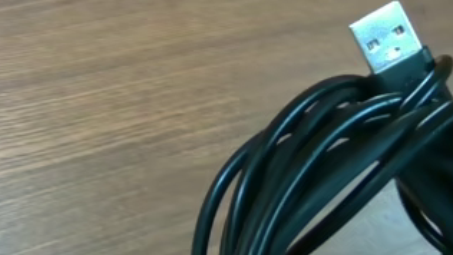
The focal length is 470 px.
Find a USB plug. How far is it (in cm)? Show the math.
Location: (400, 60)
Endpoints: (368, 65), (416, 36)
Span in pixels = sqrt((416 - 368)^2 + (65 - 36)^2) = 56 px
Actual span: about 1.3 cm
Distance from the camera = focal length * actual span / span in pixels = 470 * 1.3 / 56 = 10.9 cm
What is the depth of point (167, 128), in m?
0.307
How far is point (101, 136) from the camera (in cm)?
29.4
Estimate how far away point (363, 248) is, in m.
0.323
